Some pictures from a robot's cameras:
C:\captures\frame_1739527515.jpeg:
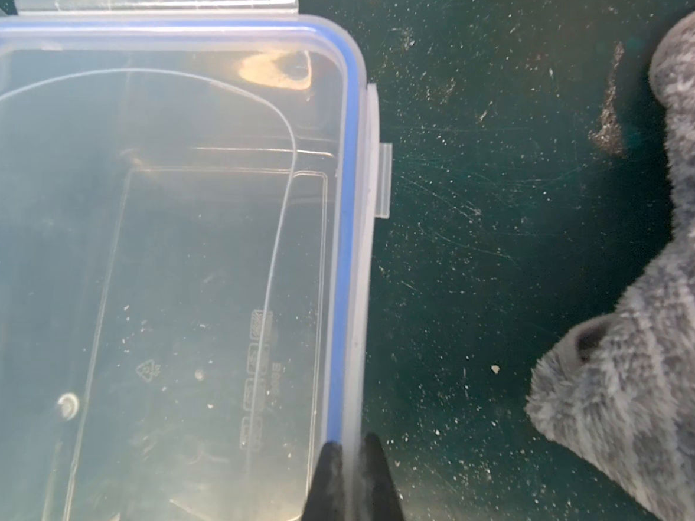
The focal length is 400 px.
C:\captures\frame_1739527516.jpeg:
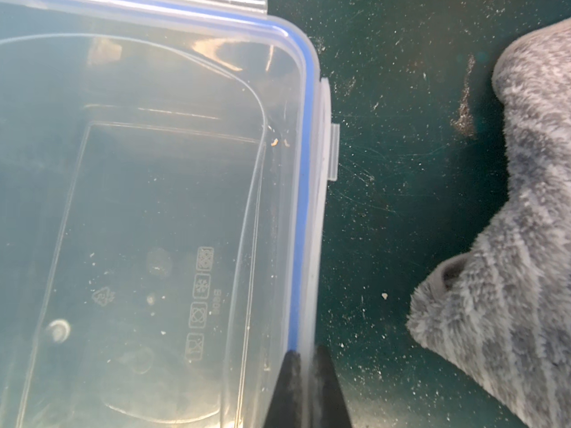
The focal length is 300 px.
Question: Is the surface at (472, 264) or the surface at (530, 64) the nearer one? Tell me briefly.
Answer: The surface at (472, 264) is closest.

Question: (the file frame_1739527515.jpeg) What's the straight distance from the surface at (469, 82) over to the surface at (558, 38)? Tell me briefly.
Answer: Just about 4.7 cm.

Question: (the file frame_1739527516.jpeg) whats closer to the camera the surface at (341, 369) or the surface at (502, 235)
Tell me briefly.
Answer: Looks like the surface at (502, 235).

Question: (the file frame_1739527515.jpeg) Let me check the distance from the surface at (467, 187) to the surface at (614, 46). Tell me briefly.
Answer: Close to 9.6 cm.

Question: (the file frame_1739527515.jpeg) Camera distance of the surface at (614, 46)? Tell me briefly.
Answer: Maybe 19.4 cm.

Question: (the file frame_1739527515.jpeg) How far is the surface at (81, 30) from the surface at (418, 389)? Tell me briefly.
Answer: That's roughly 17.9 cm.

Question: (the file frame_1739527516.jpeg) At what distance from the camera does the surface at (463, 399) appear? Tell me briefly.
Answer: Roughly 16.5 cm from the viewpoint.

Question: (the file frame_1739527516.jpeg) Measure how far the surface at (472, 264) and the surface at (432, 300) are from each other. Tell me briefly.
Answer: Around 4.0 cm.

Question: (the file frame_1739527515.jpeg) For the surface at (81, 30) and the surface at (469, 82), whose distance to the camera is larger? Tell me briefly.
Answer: The surface at (469, 82) is further away.

